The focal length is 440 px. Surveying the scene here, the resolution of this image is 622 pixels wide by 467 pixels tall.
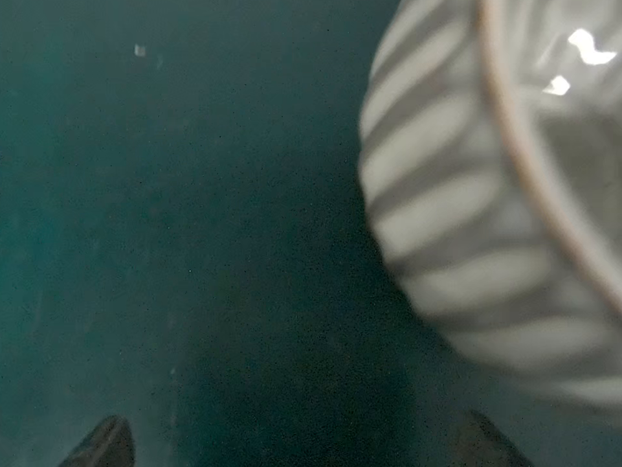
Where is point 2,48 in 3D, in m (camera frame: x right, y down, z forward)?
(-0.104, -0.058, 0.135)

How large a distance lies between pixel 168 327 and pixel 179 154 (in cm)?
5.0

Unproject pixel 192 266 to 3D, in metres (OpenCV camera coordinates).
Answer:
(-0.037, 0.009, 0.133)

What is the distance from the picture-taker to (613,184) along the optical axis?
0.138 meters

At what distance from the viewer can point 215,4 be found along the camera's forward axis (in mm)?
144

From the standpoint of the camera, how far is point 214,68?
14.1 cm

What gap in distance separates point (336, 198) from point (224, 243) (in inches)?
1.50

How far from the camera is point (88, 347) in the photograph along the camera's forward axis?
0.414ft

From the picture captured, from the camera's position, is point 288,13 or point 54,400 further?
point 288,13

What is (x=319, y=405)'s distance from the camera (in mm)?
131

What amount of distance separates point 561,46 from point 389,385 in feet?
0.350

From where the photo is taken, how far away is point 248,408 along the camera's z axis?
0.424 feet

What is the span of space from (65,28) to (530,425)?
187 millimetres

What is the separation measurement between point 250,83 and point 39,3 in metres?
0.079

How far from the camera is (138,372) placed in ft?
0.417

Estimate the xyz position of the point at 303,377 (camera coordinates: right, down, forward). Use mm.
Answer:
(-3, 39, 132)

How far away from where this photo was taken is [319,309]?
135 millimetres

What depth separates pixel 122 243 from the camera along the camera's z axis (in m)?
0.131

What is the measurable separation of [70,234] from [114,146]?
0.029 meters
